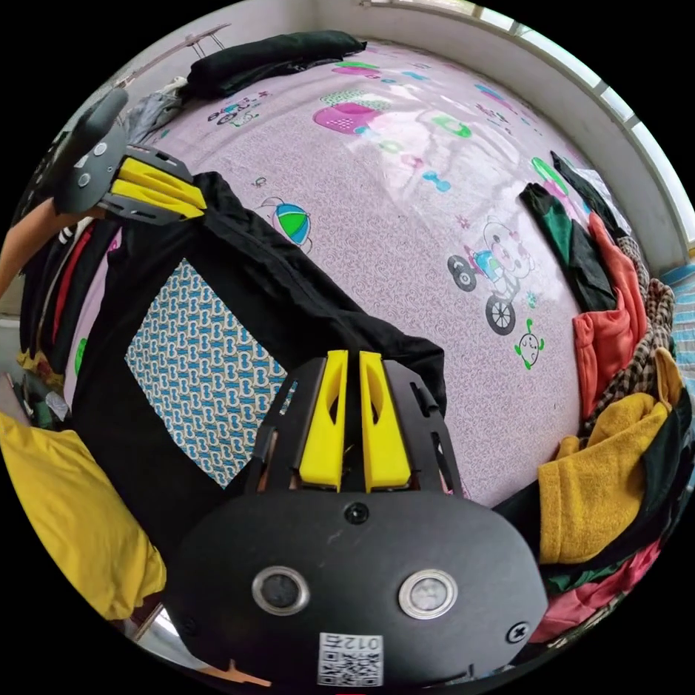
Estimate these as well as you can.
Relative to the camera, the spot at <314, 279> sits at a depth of 0.222 m.
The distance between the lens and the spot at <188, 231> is 0.212 m.
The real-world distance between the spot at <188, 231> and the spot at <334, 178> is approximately 0.217 m.
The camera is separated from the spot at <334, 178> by 0.236 m.
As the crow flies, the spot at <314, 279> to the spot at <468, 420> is 0.254 m.
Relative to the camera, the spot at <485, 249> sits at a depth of 0.235 m.
